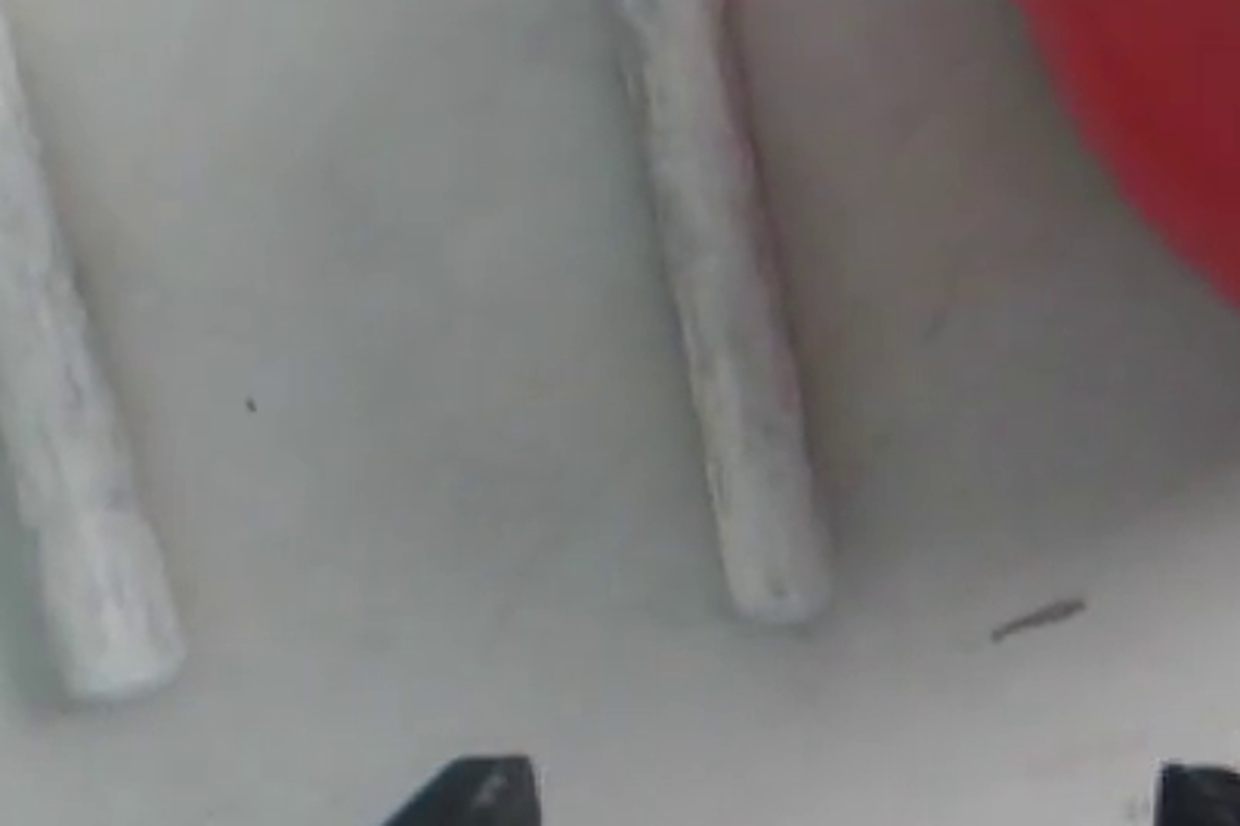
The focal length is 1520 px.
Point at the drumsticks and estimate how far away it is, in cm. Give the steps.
Pixel: (715, 227)
Opposite edges: (657, 214), (763, 194)
Apparent size = sqrt((763 - 657)^2 + (214 - 194)^2) = 108 px
True size: about 1.4 cm
Distance = focal length * true size / apparent size = 1520 * 1.4 / 108 = 19.7 cm
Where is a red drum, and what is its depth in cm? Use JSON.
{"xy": [1198, 134], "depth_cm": 13.3}
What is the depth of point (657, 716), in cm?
20.5
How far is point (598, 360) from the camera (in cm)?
19.5
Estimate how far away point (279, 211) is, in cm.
18.6
